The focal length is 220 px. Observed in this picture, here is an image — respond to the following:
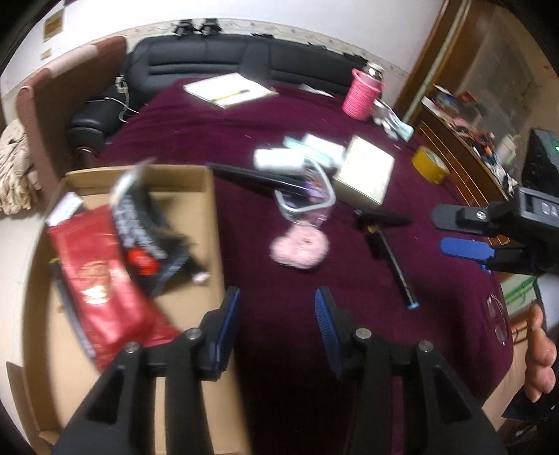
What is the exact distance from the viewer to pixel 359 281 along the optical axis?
0.800ft

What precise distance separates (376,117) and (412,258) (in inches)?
20.27

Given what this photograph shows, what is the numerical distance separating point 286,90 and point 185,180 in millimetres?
497

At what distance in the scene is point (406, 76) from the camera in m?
1.27

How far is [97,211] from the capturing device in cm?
16.3

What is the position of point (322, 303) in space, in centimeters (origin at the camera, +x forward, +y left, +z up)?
(10.1, -2.2, -3.3)

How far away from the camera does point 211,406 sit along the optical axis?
0.13m

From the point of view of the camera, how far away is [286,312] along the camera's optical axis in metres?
0.20

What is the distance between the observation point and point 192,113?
1.207 feet

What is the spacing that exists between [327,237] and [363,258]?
0.185 ft

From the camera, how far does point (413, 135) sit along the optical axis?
628 millimetres

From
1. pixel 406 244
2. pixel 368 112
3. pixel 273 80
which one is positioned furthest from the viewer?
pixel 273 80

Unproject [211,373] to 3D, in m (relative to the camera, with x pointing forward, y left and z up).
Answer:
(0.063, 0.024, -0.050)

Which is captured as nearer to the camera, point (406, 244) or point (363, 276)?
point (363, 276)

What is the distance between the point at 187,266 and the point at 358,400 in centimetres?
18.4

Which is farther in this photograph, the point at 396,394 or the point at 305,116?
the point at 305,116

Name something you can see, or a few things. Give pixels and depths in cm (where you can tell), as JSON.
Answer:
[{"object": "white book", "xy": [367, 172], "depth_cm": 28.6}, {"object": "yellow tape roll", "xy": [429, 164], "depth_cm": 44.2}, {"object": "small white box", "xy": [64, 209]}, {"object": "red packet", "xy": [101, 283], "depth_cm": 13.1}, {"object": "partly hidden black marker", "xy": [71, 307]}, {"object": "black packet", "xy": [146, 231], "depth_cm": 14.9}]

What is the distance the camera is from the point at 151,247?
6.03 inches
